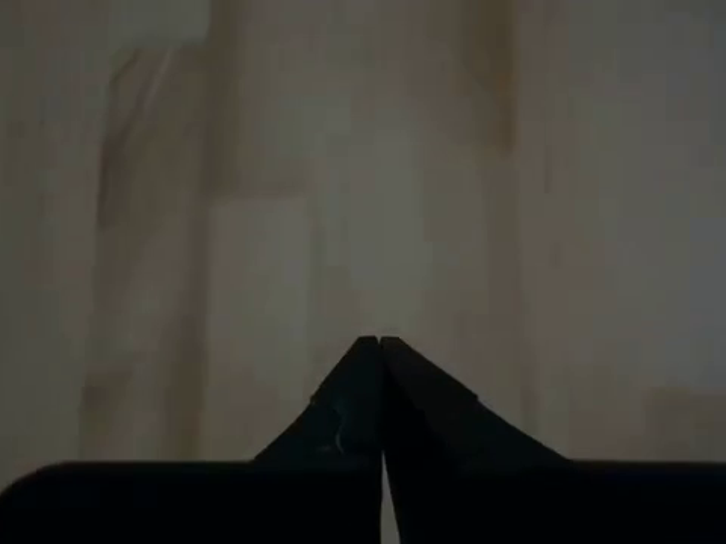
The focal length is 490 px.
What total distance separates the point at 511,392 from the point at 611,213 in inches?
3.42

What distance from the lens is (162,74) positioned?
0.215 metres

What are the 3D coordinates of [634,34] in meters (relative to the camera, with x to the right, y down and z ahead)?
(0.123, -0.108, 0.231)

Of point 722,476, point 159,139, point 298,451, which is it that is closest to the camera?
point 722,476

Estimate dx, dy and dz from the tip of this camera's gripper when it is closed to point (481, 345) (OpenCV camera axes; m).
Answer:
(0.044, 0.010, 0.091)

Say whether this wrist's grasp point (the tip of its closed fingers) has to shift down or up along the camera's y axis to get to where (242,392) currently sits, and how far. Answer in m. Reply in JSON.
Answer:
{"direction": "down", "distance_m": 0.028}

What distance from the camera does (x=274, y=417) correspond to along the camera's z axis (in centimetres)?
19.1

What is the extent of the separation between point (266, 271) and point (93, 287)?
0.073m

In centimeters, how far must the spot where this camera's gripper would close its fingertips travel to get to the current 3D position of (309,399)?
9.2

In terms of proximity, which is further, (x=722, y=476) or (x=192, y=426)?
(x=192, y=426)

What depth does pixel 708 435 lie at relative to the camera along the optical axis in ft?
0.653

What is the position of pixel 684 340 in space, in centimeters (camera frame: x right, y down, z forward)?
(12.9, 2.8, 20.5)

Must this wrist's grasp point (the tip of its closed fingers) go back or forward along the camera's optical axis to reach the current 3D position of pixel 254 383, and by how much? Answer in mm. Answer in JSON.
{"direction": "forward", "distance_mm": 83}

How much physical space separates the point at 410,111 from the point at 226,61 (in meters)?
0.086

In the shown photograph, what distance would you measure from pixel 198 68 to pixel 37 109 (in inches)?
2.93

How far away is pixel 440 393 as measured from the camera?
0.077 m

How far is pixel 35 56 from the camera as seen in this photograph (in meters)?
0.213

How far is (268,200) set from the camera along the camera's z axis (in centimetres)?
20.7

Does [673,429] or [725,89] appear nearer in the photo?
[673,429]

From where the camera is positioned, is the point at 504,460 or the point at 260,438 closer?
the point at 504,460

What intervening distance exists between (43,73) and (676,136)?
28.3 cm

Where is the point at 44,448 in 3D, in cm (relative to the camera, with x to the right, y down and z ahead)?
(-12.6, 7.0, 18.3)

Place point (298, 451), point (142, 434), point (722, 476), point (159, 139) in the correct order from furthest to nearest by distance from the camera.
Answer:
point (159, 139)
point (142, 434)
point (298, 451)
point (722, 476)

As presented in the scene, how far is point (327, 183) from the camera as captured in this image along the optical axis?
0.687ft

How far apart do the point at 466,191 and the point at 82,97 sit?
17.5 centimetres

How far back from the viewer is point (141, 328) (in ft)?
0.636

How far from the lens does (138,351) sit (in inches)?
7.56
